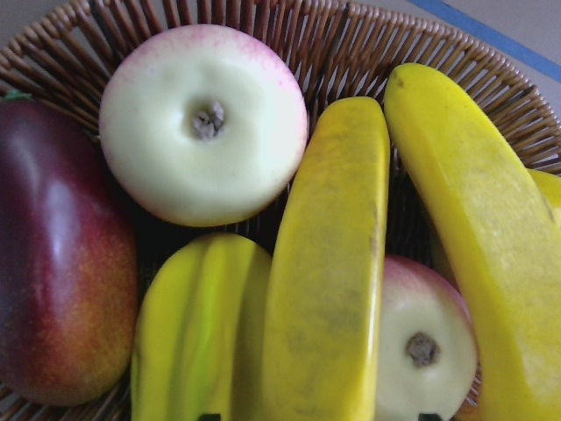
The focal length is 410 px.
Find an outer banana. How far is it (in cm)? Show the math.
Location: (320, 344)
Endpoints: (273, 256), (382, 263)
Span in the image = √((382 - 273)² + (263 - 256)²) = 109 px
Real span ≈ 3.7 cm
Distance = focal length × real span / span in the image = 410 × 3.7 / 109 = 13.9 cm
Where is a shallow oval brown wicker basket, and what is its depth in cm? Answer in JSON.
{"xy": [342, 47], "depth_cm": 19.0}
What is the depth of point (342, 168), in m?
0.15
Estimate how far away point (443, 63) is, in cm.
19.9
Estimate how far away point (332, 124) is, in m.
0.17
